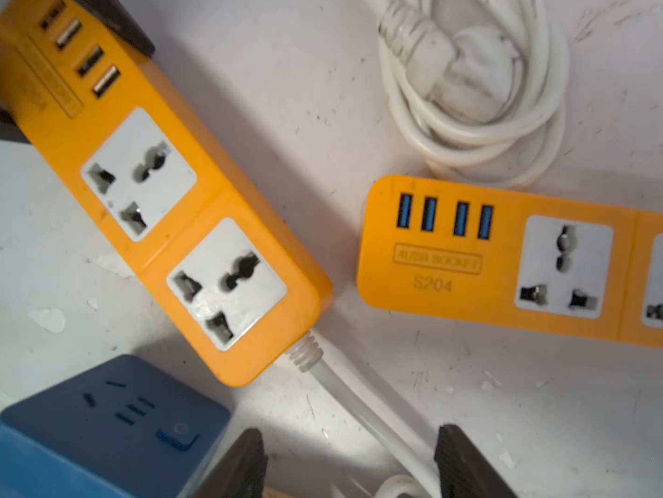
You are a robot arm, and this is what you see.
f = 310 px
**Should a hand pushing the orange strip toward the gripper rest on its left side, camera's view?**
Yes

**Which side of the photo is the orange strip not on, right or left?**
Right

**Ranking the objects by how close they appear to the image's bottom edge, closest first, does the blue cube at (101, 442) rank above the orange strip?**
Yes

